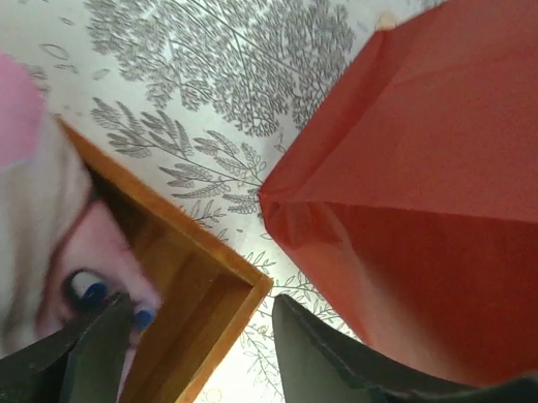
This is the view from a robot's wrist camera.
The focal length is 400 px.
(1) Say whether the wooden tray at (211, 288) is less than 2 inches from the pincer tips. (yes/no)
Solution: Yes
